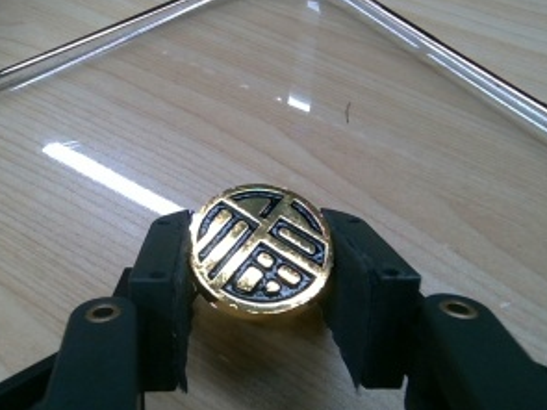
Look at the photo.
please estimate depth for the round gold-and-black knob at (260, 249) 85 mm
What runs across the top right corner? A clear, shiny edge strip
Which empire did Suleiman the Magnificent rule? The Ottoman Empire
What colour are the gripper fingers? Black
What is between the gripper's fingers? A round, patterned metal knob is between the gripper's fingers.
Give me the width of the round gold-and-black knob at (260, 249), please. 30 mm
